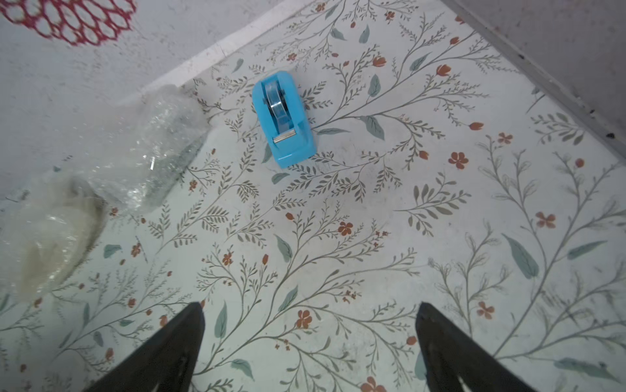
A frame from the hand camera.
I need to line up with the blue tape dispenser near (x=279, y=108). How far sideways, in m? 0.037 m to the left
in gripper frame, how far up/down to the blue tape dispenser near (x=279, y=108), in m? 0.057 m up
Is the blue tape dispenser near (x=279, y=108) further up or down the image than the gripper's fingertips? up
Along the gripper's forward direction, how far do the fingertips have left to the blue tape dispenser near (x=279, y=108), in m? 0.194 m
